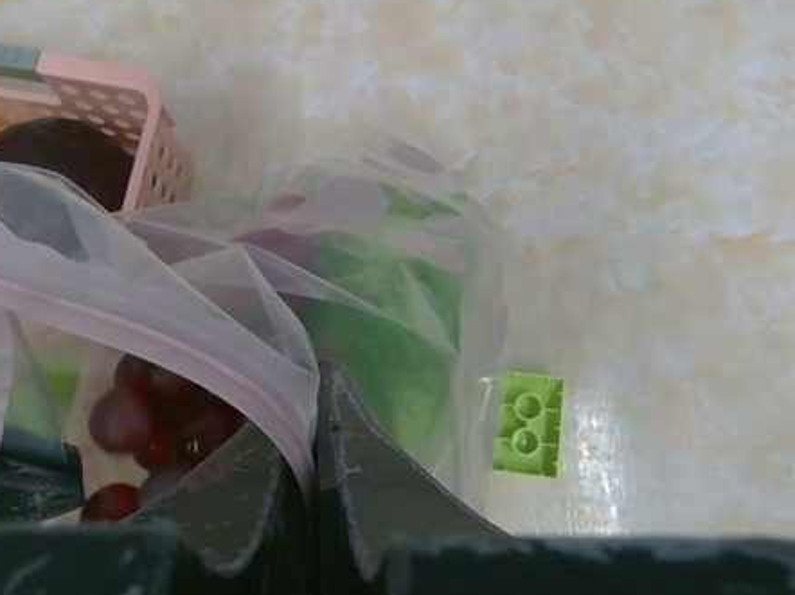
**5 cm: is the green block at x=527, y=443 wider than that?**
No.

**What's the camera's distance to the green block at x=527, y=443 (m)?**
About 0.367 m.

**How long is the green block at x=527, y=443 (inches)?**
About 1.9 in.

